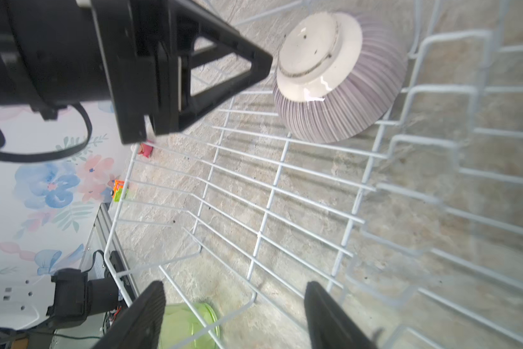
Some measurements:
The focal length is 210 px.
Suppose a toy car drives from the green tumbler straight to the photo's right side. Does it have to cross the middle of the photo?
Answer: yes
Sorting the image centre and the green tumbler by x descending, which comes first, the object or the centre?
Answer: the centre
